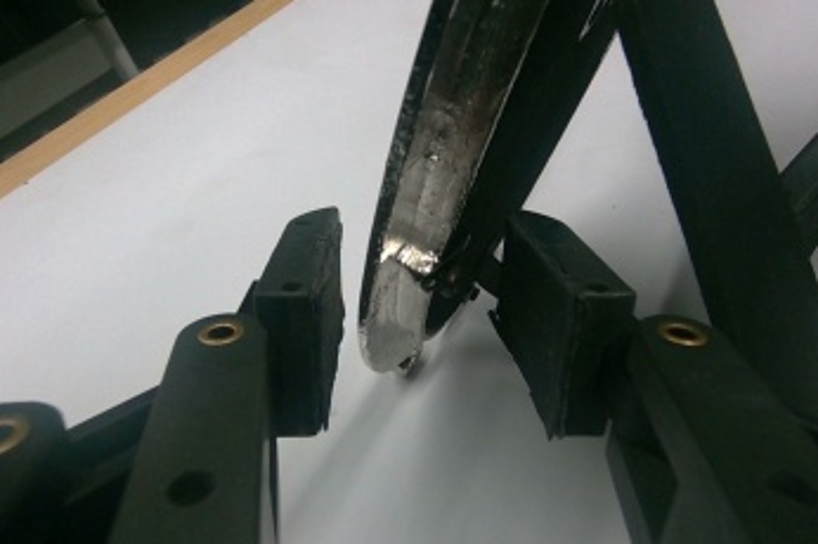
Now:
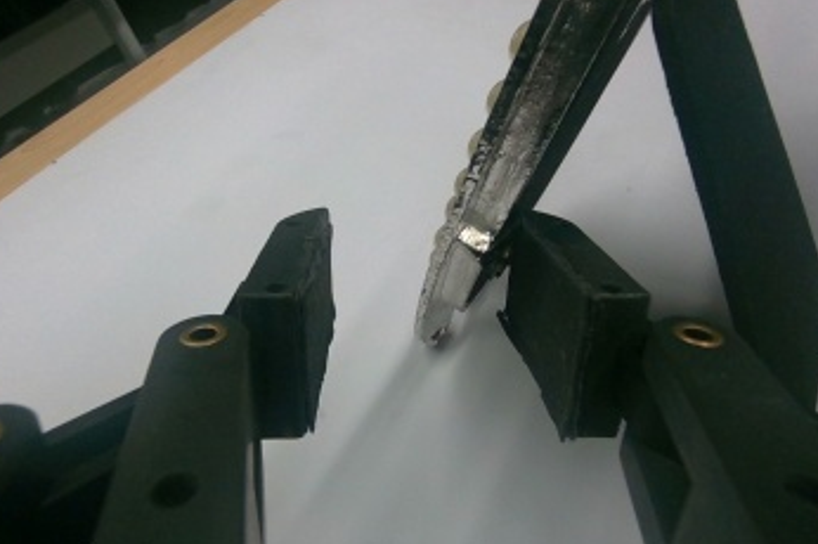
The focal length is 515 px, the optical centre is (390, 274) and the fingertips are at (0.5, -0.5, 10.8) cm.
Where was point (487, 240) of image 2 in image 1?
[430, 261]
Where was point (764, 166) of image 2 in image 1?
[748, 175]
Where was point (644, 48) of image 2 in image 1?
[616, 60]
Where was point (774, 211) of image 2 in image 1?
[761, 224]
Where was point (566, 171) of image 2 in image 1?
[547, 185]
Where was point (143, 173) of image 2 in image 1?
[114, 194]
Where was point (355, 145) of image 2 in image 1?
[331, 164]
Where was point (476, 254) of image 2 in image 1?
[417, 277]
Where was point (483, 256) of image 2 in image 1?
[425, 280]
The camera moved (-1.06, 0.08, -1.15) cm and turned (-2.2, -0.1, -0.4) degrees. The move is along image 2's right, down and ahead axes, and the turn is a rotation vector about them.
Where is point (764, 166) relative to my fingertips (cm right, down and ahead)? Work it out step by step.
Same point in image 1: (748, 175)
Lens distortion: small, but the point shifts too little to triangulate reliably
Depth ≈ 11.4 cm
Right of the camera = (x − centre x) × depth ÷ focal length = (764 − 390) × 11.4 ÷ 515 = 8.3 cm
Down from the camera = (y − centre y) × depth ÷ focal length = (166 − 274) × 11.4 ÷ 515 = -2.4 cm
From the fingertips = (right, down, depth) − fingertips = (8.3, -2.4, 11.4) − (0.5, -0.5, 10.8) = (7.8, -1.9, 0.6) cm
Between the fingers? no
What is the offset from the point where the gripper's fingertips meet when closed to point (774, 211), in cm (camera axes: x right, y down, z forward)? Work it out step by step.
Same point in image 1: (761, 224)
Lens distortion: small
Without the rotation = (761, 224) rotated by (2.2, 0.1, 0.4) degrees = (764, 206)
Disparity in x = 764 − 774 = -10 px
Pixels from centre = 764 − 390 = 374 px
Depth = (focal length × move right − pixels from centre × move ahead) ÷ disparity = (515 × (-1.06) − 374 × (-1.15)) ÷ (-10) = (-545.9 − (-430.1)) ÷ (-10) = -115.8 ÷ (-10) = 11.6 cm
Right of the camera = (x − centre x) × depth ÷ focal length = (774 − 390) × 11.6 ÷ 515 = 8.6 cm
Down from the camera = (y − centre y) × depth ÷ focal length = (211 − 274) × 11.6 ÷ 515 = -1.4 cm
From the fingertips = (right, down, depth) − fingertips = (8.6, -1.4, 11.6) − (0.5, -0.5, 10.8) = (8.1, -0.9, 0.8) cm
Between the fingers? no
